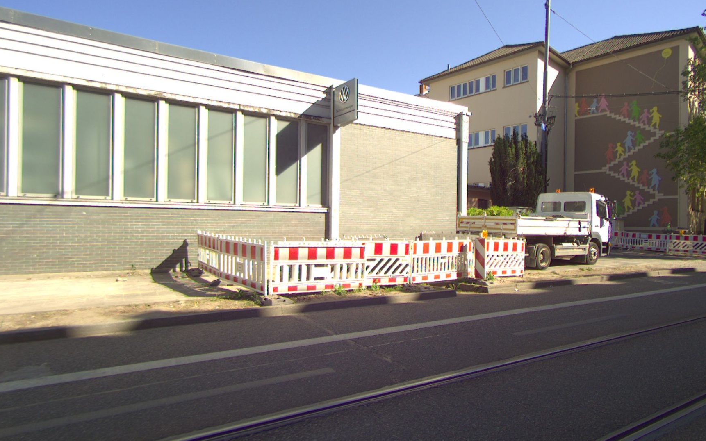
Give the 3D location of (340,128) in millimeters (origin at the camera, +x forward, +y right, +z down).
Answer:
(13483, -409, -2949)

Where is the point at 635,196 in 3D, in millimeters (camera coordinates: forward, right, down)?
(29604, 20468, -1634)

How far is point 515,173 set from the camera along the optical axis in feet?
63.4

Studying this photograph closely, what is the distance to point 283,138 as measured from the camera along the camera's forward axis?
12.5 metres

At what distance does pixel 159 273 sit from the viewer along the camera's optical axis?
1010 centimetres

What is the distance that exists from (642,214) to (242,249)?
103 feet

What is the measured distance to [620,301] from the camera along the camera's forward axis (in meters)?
7.79

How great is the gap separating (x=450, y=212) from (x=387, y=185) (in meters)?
3.27

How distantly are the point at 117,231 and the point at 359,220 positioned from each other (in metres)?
7.27

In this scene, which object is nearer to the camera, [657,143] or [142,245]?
[142,245]

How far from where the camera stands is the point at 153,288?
8127 millimetres

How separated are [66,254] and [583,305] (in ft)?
37.2

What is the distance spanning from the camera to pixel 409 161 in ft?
49.3

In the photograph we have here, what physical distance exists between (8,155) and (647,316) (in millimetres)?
13155

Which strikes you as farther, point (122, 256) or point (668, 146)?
point (668, 146)

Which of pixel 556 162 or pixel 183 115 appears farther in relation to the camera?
pixel 556 162

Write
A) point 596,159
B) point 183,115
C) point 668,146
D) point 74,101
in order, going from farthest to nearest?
1. point 596,159
2. point 668,146
3. point 183,115
4. point 74,101

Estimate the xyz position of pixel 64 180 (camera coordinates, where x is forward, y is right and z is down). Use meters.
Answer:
(9.59, -6.93, -0.92)

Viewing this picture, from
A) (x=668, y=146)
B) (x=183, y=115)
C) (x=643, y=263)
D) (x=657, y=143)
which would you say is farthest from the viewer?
(x=668, y=146)

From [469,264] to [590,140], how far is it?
2723 centimetres

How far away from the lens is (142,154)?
415 inches

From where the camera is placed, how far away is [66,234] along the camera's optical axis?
9.61 metres

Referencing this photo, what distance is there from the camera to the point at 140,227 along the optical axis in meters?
10.4
